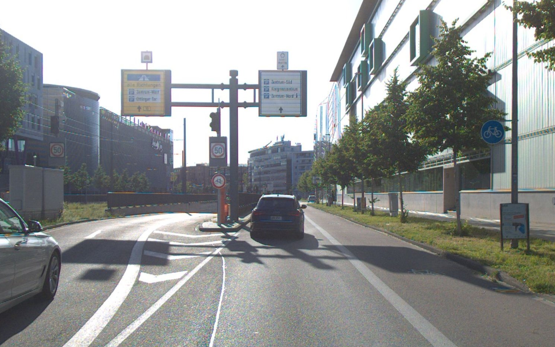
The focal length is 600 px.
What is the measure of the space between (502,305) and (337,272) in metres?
3.98

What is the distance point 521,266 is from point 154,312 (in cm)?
746

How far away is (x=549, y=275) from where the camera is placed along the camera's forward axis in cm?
1050

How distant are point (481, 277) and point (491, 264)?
3.04 feet

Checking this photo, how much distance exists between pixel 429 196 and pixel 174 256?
33371mm

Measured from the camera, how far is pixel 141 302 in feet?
27.5

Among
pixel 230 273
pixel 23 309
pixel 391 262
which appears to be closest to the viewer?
pixel 23 309

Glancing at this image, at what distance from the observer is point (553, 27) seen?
10026mm

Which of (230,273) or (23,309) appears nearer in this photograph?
(23,309)

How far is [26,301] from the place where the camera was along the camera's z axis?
24.4ft

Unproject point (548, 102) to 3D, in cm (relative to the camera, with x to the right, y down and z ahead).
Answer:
(1118, -277, 2450)

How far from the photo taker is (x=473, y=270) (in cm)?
1242

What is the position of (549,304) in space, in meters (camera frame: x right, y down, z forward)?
(3.96, 1.82, 8.58)

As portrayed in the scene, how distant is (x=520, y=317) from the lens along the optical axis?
766 centimetres

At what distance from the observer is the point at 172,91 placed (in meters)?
32.0

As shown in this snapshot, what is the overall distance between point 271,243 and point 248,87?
15.8 metres

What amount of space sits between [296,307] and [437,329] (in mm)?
1979

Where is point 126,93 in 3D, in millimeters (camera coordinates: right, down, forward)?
(-7830, -3926, 31775)

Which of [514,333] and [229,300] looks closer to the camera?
[514,333]

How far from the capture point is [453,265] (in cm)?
1312

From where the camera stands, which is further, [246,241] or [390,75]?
[390,75]

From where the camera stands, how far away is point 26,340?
629cm

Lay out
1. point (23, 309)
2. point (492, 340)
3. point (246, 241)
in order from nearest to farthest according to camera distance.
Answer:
point (492, 340)
point (23, 309)
point (246, 241)
